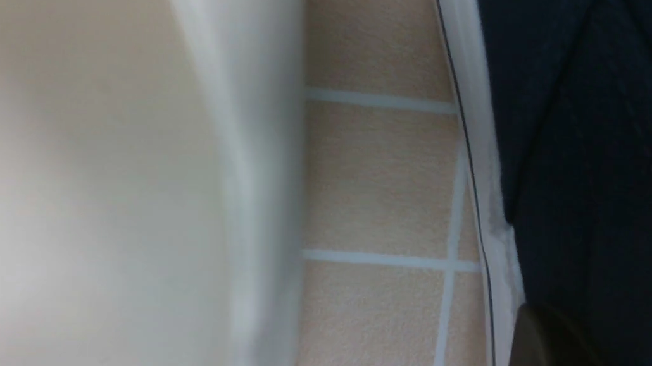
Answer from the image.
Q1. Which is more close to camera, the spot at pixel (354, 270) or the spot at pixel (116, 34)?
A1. spot at pixel (116, 34)

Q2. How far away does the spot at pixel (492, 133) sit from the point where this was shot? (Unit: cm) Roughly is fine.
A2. 15

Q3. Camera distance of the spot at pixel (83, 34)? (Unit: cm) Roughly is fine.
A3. 12

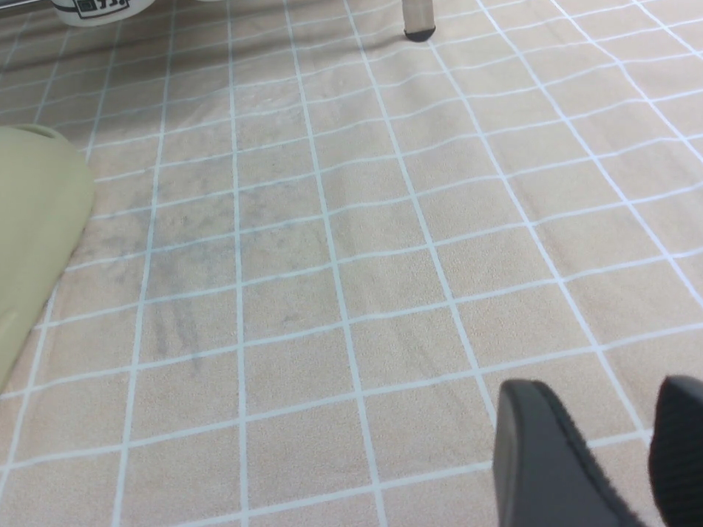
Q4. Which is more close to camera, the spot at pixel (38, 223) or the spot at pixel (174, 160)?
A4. spot at pixel (38, 223)

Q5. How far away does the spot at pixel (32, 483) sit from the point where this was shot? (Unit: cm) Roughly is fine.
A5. 30

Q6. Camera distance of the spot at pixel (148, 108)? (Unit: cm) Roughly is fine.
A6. 54

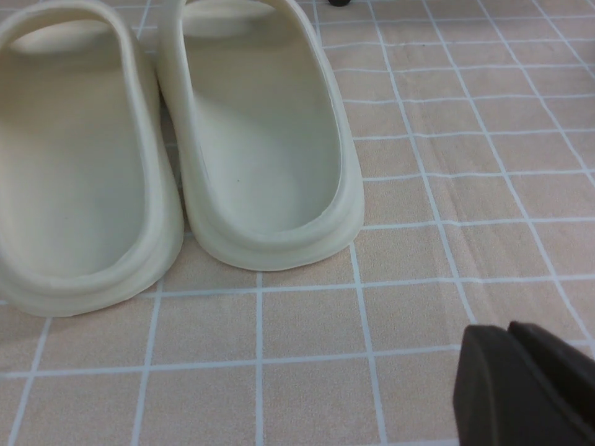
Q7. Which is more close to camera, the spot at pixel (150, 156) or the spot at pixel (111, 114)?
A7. spot at pixel (150, 156)

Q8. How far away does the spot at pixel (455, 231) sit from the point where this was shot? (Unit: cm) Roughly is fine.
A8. 30

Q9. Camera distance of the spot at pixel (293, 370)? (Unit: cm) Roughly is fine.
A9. 24

